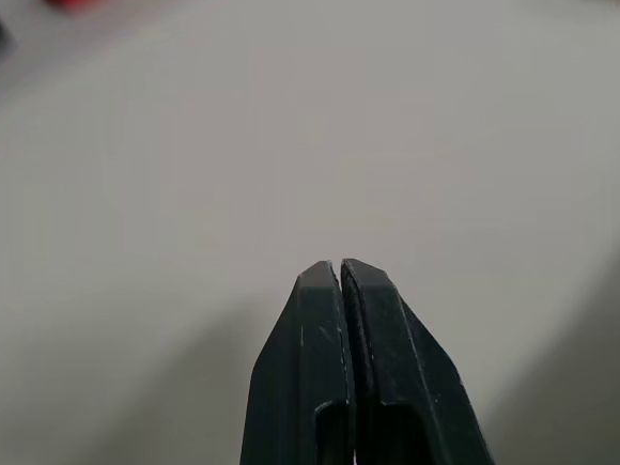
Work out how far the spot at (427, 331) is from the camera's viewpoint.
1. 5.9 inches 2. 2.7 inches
2
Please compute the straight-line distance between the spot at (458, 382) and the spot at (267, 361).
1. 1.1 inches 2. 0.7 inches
1
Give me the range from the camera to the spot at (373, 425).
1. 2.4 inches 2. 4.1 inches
1
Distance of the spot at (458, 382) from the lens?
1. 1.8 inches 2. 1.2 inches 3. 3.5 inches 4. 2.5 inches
4
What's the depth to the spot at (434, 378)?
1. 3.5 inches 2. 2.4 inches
2
